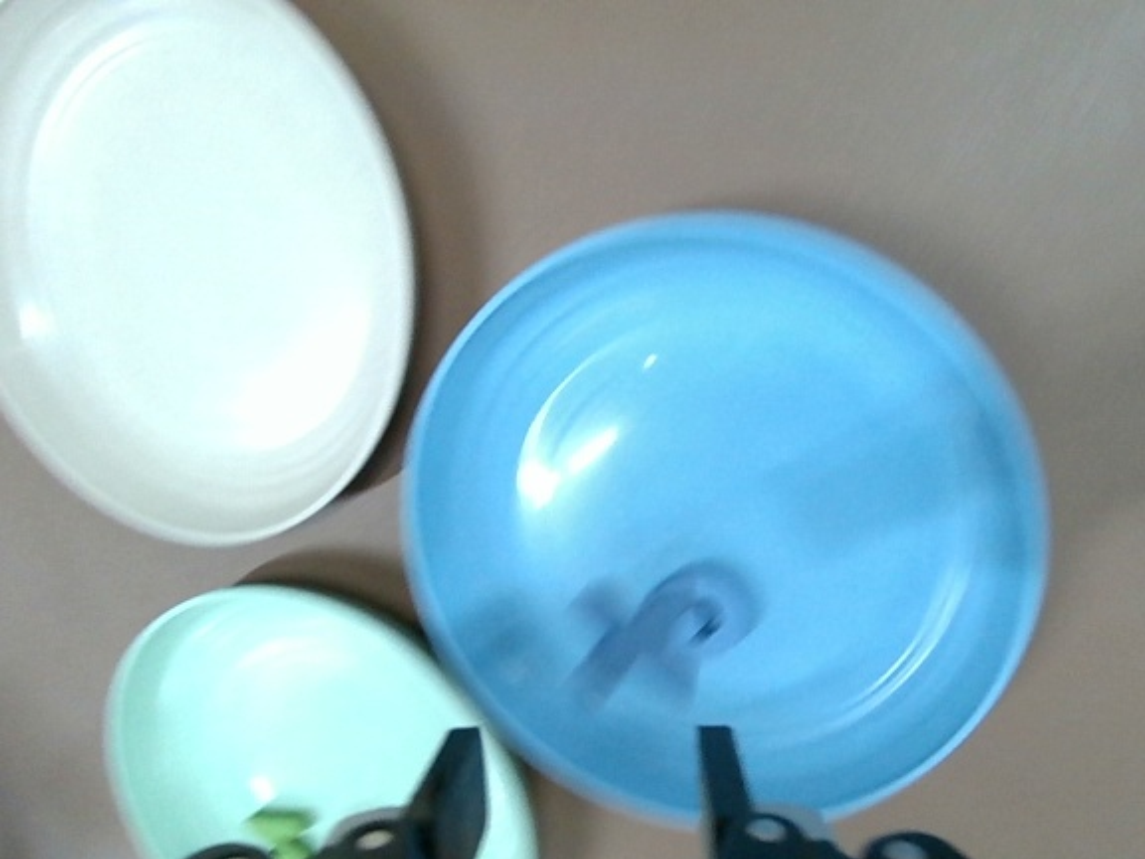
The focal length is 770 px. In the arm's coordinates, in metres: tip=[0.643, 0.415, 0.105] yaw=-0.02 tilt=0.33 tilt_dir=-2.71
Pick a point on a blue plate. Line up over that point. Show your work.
Blue plate: pixel (722, 482)
Spot straight below the gripper: (696, 579)
Error right in the image: about 0.008 m
Error up in the image: about 0.035 m
Image right, in the arm's axes = (cos(yaw), sin(yaw)) = (cos(-0.02), sin(-0.02)) = (1.000, -0.020)
Image up, in the arm's axes = (-sin(yaw), cos(yaw)) = (0.020, 1.000)
Move = error right * image right + error up * image up = 0.008 * (1.000, -0.020) + 0.035 * (0.020, 1.000) = (0.009, 0.035) m
Target = tip + move = (0.643, 0.415) + (0.009, 0.035) = (0.652, 0.450) m
Length of the move = sqrt(0.009^2 + 0.035^2) = 0.036 m
Lined up to begin with (within 0.02 m)? 0.036 >= 0.02, so no
